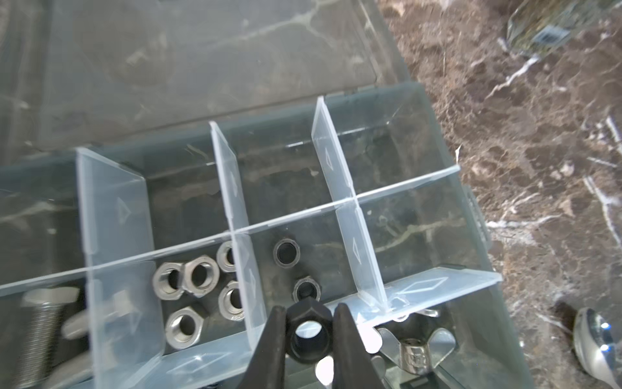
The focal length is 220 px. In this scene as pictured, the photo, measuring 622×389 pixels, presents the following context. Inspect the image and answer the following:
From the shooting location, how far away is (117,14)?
205 mm

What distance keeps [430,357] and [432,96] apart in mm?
209

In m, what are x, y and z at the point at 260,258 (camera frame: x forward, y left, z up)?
(0.172, 0.038, -0.048)

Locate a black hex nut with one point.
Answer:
(308, 334)

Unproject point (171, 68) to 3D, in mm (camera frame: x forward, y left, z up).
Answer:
(199, 125, 107)

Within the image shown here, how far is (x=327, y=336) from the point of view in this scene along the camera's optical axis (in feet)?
0.28

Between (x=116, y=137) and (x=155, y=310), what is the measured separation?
13.6 centimetres

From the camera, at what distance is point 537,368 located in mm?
173

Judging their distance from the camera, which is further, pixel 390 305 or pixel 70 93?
pixel 70 93

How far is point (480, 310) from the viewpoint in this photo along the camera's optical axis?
14.7 cm

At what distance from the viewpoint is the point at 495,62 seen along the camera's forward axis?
227 millimetres

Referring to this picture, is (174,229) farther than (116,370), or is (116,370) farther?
(174,229)

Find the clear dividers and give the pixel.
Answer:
(233,182)

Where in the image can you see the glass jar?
[552,27]

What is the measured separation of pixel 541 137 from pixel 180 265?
340 mm

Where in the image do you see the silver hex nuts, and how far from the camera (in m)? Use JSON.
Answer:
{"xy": [198, 279], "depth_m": 0.158}

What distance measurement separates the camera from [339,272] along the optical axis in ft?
0.57

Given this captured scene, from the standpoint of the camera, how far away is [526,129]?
0.702 ft

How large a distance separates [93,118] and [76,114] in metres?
0.01

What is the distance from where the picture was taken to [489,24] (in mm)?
235

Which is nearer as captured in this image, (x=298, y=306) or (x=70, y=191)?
(x=298, y=306)
